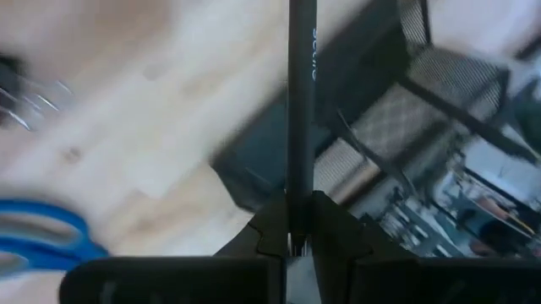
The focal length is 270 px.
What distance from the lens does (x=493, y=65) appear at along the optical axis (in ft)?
0.65

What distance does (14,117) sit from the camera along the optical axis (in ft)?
0.49

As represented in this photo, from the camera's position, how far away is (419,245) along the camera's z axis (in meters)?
2.54

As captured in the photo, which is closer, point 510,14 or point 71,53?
point 71,53

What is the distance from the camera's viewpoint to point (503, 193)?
2.73 metres

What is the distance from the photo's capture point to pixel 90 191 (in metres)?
0.20

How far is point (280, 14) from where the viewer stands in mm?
190

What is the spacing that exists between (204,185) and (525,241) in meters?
3.08

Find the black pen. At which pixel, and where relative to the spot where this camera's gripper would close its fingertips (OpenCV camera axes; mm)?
(302,101), offset (0, -36, -14)

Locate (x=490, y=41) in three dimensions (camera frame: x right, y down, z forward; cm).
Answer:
(28.3, -14.4, 35.0)

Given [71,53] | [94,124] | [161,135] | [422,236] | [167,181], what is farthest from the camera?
[422,236]

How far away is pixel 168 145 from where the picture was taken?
0.21 meters

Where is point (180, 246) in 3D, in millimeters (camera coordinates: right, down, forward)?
(-94, 96, 281)

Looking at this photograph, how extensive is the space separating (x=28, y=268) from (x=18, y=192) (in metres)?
0.06

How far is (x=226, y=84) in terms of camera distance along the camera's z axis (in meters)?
0.20

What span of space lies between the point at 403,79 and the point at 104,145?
0.812ft

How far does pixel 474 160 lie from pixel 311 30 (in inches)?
138.44

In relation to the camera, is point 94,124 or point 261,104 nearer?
point 94,124
